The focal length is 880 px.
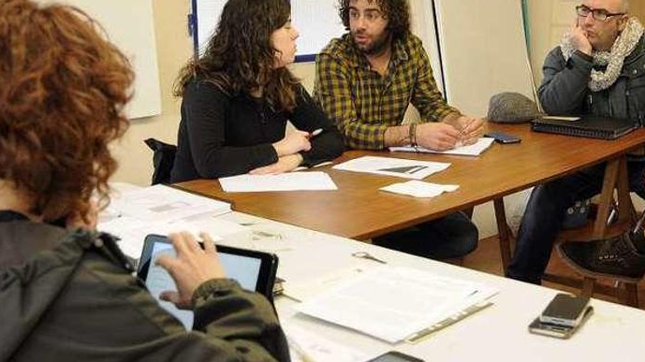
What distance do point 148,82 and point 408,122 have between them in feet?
5.28

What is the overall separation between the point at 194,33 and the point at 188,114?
1377 mm

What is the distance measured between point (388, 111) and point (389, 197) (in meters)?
0.98

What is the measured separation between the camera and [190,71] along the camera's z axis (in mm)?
2789

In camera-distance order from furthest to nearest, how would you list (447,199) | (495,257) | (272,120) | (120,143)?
(495,257) > (272,120) > (447,199) > (120,143)

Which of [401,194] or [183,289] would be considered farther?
[401,194]

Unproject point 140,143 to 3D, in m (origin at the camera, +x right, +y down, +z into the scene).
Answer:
(-0.79, -0.16, 3.88)

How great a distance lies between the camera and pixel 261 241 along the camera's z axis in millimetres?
2036

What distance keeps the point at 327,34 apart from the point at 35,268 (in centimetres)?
388

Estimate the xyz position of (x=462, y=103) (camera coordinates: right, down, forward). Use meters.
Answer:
(0.78, -0.43, 4.88)

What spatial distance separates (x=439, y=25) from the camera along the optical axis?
482 cm

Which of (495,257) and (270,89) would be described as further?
(495,257)

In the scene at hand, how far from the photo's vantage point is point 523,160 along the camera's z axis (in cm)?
290

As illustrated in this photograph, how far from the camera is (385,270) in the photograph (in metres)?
1.76

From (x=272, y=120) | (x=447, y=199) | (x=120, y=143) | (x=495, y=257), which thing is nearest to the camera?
(x=120, y=143)

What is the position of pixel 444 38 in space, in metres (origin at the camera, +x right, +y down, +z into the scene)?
(0.67, -0.78, 4.82)

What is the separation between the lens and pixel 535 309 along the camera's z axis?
1571 millimetres

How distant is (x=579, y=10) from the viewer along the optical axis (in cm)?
356

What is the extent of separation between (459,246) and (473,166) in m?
0.44

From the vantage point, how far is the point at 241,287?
1184mm

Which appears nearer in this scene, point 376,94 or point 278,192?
point 278,192

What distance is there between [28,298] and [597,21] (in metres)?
3.05

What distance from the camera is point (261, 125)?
286 centimetres
